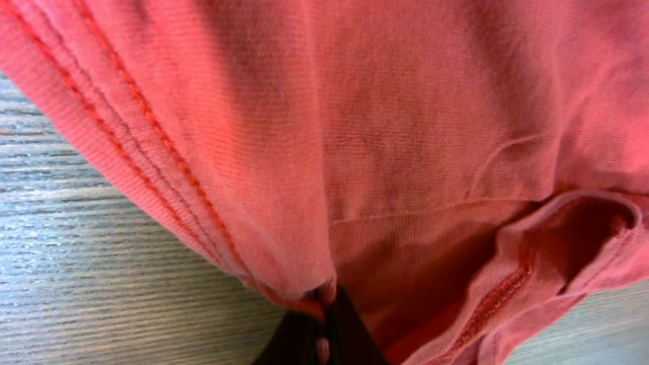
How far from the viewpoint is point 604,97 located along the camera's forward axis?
10.6 centimetres

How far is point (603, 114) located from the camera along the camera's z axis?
108 millimetres

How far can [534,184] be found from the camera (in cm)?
10.7

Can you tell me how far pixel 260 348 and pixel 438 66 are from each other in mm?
97

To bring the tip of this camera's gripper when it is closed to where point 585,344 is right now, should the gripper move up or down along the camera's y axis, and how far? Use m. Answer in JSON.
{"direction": "down", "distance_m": 0.064}

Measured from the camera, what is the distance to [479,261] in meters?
0.116

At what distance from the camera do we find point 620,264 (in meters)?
0.140

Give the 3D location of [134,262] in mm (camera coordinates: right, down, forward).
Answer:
(-43, 18, 74)

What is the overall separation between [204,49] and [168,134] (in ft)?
0.064

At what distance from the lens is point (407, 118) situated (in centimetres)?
8.8

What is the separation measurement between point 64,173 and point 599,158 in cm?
15.6

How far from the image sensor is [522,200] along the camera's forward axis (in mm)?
111

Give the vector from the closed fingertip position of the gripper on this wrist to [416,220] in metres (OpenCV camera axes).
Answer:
(0.029, -0.022, 0.006)

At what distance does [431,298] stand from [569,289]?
0.060 m

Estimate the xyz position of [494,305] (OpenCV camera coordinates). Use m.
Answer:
(0.065, 0.047, 0.125)

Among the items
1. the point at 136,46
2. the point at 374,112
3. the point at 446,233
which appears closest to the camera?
the point at 136,46

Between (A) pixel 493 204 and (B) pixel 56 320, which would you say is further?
(A) pixel 493 204

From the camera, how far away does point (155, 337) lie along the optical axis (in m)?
0.087

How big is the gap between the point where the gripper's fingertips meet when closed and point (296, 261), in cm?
1.8

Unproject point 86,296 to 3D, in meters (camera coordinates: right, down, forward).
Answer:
(-0.055, 0.026, 0.075)

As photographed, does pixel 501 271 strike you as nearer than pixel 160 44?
No

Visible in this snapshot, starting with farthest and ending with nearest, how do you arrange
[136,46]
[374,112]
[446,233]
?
[446,233], [374,112], [136,46]

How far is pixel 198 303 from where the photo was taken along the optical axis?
86 millimetres

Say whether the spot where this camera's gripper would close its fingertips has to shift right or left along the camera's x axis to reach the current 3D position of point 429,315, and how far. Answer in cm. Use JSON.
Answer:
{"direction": "right", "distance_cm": 3.9}

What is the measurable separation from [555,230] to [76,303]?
152 millimetres

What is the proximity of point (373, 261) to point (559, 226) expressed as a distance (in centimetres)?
7.6
